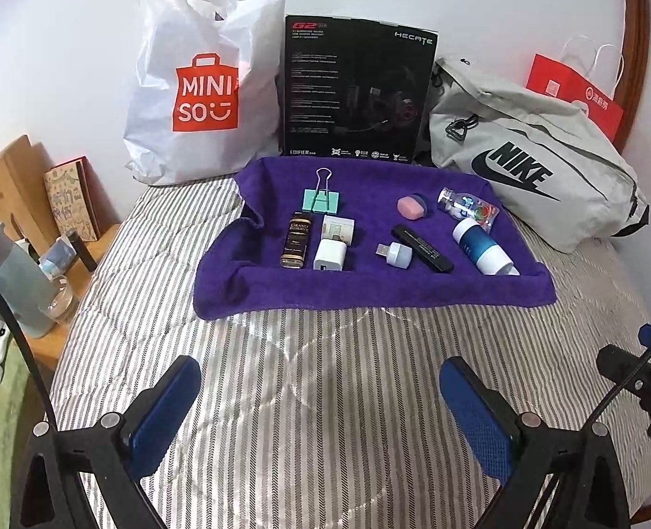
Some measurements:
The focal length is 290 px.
Query: In this photo, does pixel 161,257 lie less than 0.21 m from the point the shot was taken from?
(A) No (B) Yes
Result: A
Query: Which one's nearer, pixel 284,215 or pixel 447,428?
(A) pixel 447,428 (B) pixel 284,215
Result: A
Query: How far does pixel 101,332 lie from the point of view of this shot?
(A) 0.22 m (B) 0.75 m (C) 0.33 m (D) 0.50 m
Result: A
Query: Distance from camera to pixel 129,177: does it exceed 0.3 m?
(A) Yes (B) No
Result: A
Query: How far from pixel 284,215 is pixel 271,517?
(A) 0.30 m (B) 0.52 m
Result: A
Query: Between pixel 271,517 and pixel 450,306, which is nearer the lens?
(A) pixel 271,517 (B) pixel 450,306
Result: A
Query: I want to know how far pixel 161,257 is from pixel 101,332.
(A) 0.31 m (B) 0.11 m (C) 0.19 m
Result: B
